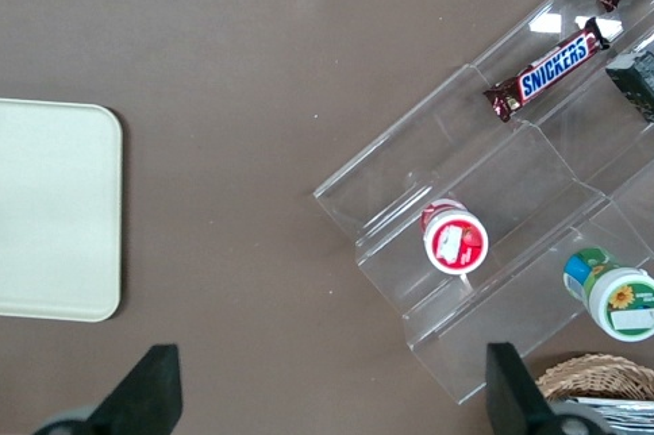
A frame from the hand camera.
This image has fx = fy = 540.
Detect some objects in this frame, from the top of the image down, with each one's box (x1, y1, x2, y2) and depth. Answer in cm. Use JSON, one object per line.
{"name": "chocolate bar", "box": [484, 18, 609, 122], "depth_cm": 52.2}
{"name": "white plastic jar", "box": [422, 199, 489, 276], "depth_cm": 41.2}

